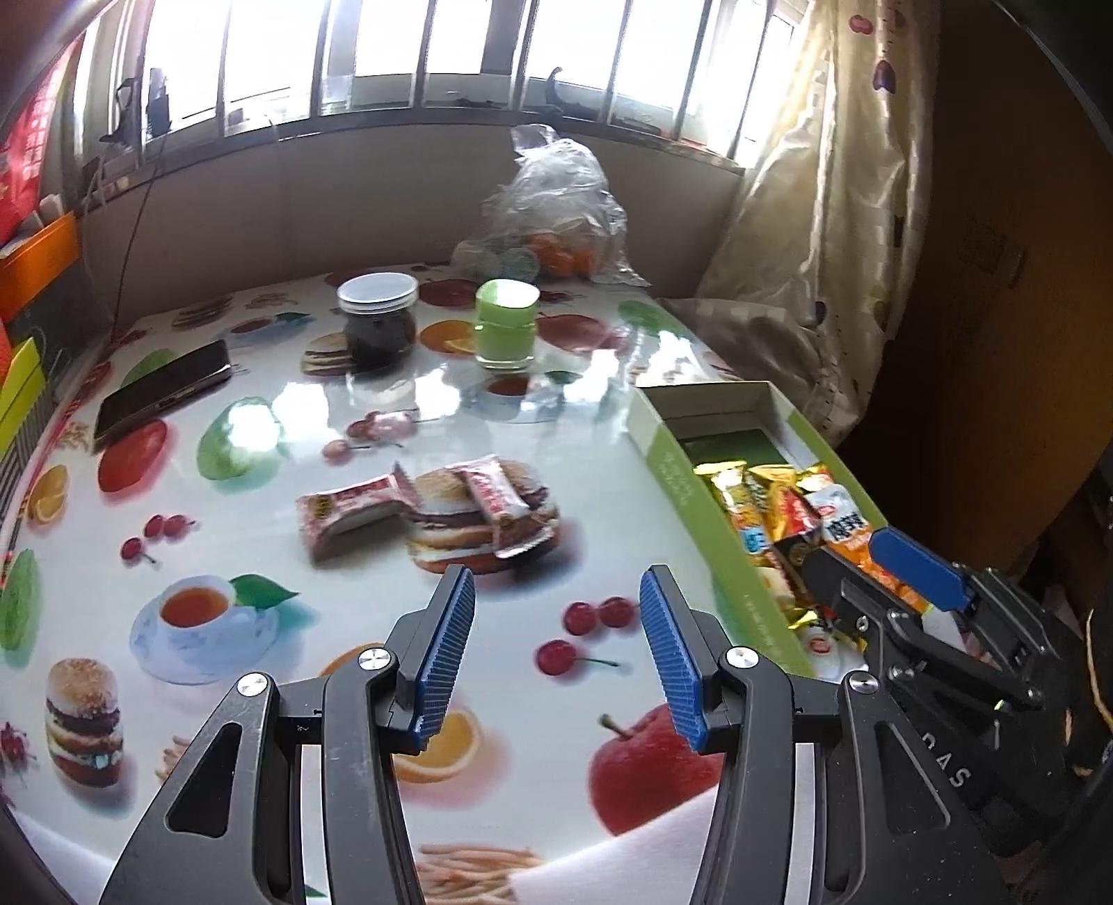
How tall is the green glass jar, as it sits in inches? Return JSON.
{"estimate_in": 2.5}
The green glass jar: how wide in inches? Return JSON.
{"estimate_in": 2.0}
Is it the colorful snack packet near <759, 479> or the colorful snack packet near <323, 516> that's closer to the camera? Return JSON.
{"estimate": "colorful snack packet near <323, 516>"}
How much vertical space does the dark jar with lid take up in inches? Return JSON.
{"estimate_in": 2.3}
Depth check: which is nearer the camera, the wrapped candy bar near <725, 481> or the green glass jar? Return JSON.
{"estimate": "wrapped candy bar"}
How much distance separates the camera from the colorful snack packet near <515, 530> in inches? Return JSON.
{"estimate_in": 9.1}
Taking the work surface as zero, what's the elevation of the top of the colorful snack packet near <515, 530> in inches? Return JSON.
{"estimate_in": 0.8}
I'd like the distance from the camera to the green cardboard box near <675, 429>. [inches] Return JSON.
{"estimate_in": 12.9}
